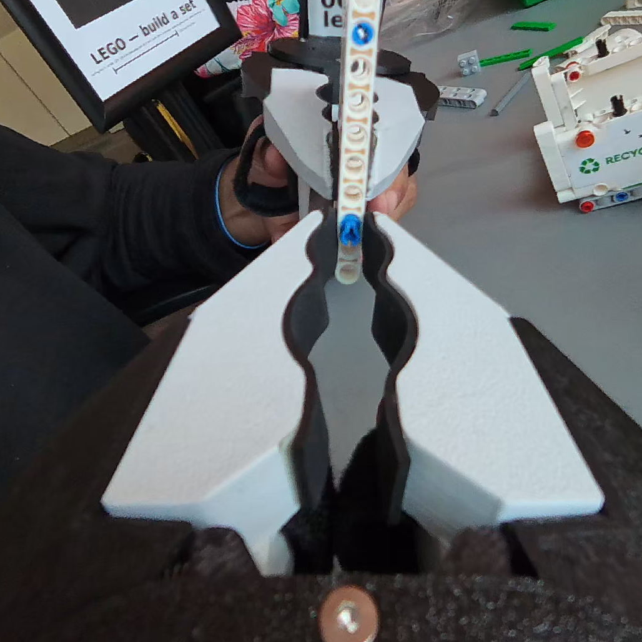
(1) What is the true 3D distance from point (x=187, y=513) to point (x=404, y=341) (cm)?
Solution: 4.6 cm
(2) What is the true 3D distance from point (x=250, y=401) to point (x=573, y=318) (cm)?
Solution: 17.9 cm
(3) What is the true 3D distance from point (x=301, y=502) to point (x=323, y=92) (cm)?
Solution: 17.6 cm
